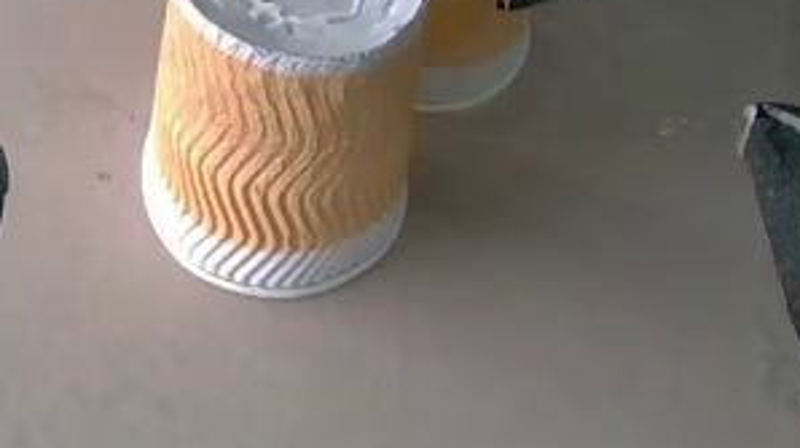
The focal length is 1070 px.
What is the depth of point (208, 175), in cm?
23.5
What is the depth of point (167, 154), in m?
0.247
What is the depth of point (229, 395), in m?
0.249
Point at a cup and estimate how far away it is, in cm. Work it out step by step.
Location: (275, 156)
Opposite edges: (160, 74), (411, 98)
Size in pixels = sqrt((411 - 160)^2 + (98 - 74)^2) = 252 px
Real size ≈ 5.4 cm
Distance = focal length * real size / size in pixels = 1070 * 5.4 / 252 = 22.9 cm
